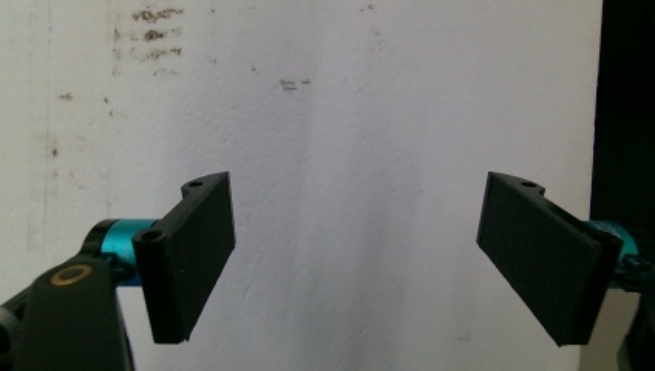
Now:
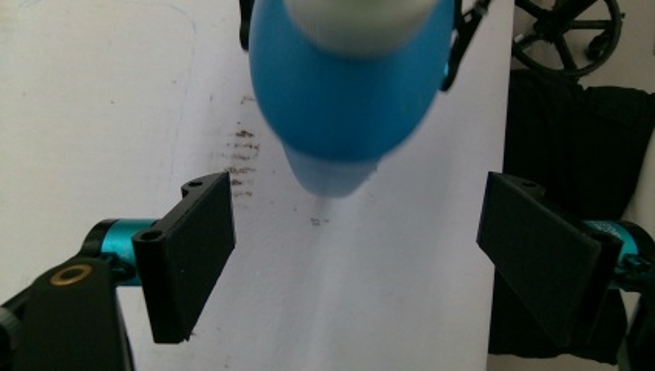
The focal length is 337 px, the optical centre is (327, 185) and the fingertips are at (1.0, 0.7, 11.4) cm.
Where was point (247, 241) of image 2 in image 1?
[183, 127]
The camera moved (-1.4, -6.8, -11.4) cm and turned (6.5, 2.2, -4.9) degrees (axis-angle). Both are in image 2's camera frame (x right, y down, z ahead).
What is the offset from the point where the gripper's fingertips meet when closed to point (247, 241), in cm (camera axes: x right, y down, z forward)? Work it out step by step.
Same point in image 1: (183, 127)
Lens distortion: small
Corrected for the turn = (183, 127) rotated by (-6.5, -2.2, 4.9) degrees = (174, 152)
Parallax in y = 152 - 241 = -89 px
Pixels from centre = 152 - 185 = -33 px
Depth = (focal length * move down - pixels from centre * move ahead) / parallax = (337 * (-6.8) - (-33) * (-11.4)) / (-89) = (-2291.6 - 376.2) / (-89) = -2667.8 / (-89) = 30.0 cm
Right of the camera = (x - centre x) * depth / focal length = (247 - 327) * 30.0 / 337 = -7.1 cm
Down from the camera = (y - centre y) * depth / focal length = (241 - 185) * 30.0 / 337 = 5.0 cm
Offset = (right, down, depth) - fingertips = (-7.1, 5.0, 30.0) - (1.0, 0.7, 11.4) = (-8.1, 4.3, 18.6) cm
If I closed now, would that point be between the fingertips? no
